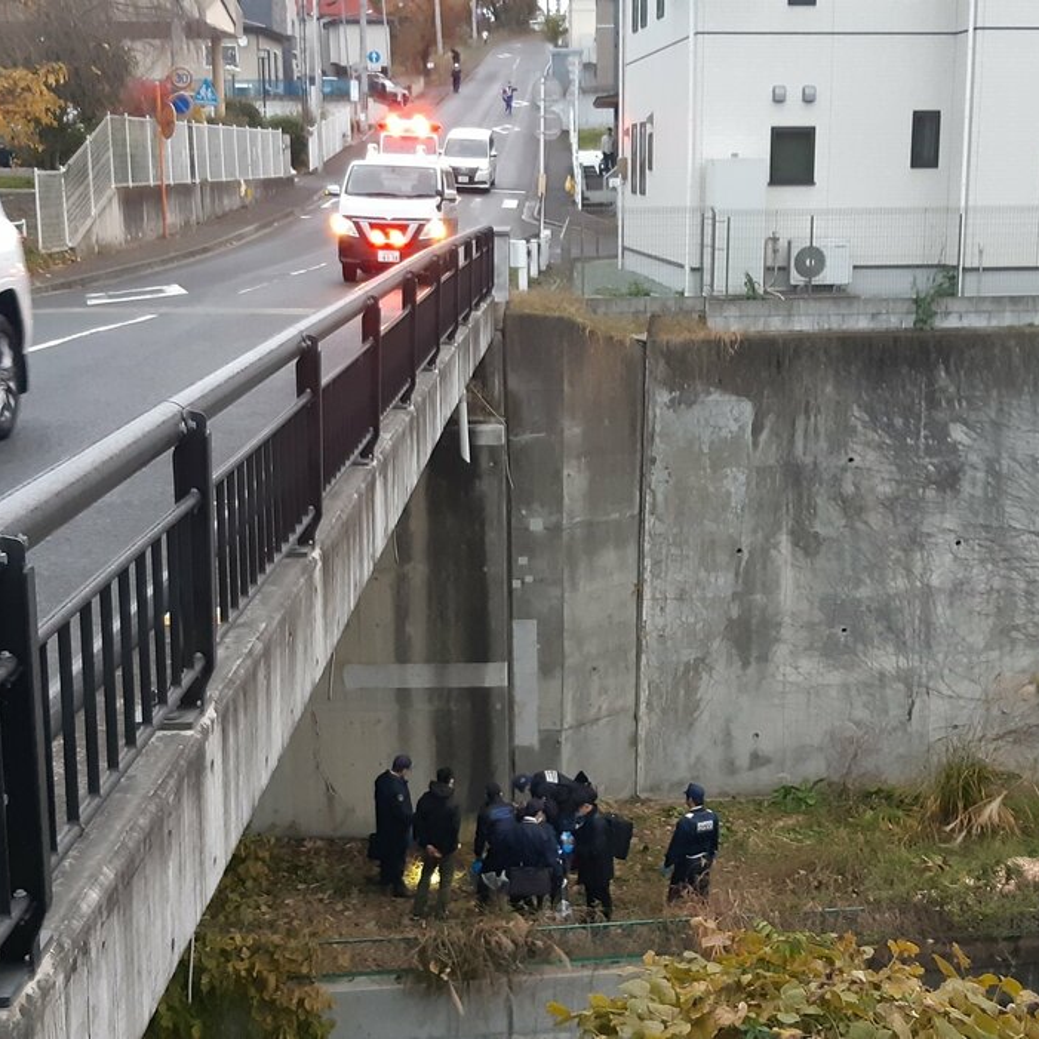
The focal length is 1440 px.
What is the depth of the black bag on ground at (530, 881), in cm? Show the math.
Opposite edges: (507, 883), (554, 883)
Actual span ≈ 38.1 cm
Span in the image = 554 - 507 = 47 px
Distance = focal length · actual span / span in the image = 1440 · 38.1 / 47 = 1167.3 cm
